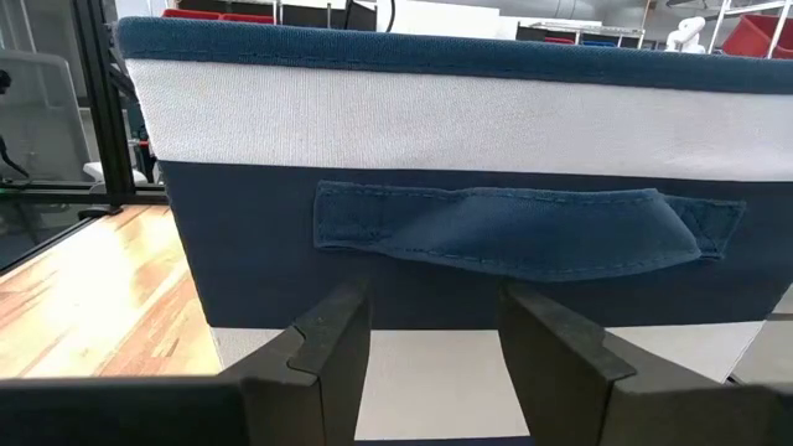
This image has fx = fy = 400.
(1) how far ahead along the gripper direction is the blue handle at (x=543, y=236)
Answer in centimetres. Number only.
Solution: 0.6
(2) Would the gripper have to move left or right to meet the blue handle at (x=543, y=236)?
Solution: right
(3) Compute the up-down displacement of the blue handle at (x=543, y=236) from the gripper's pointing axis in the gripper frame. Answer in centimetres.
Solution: 1.4 up
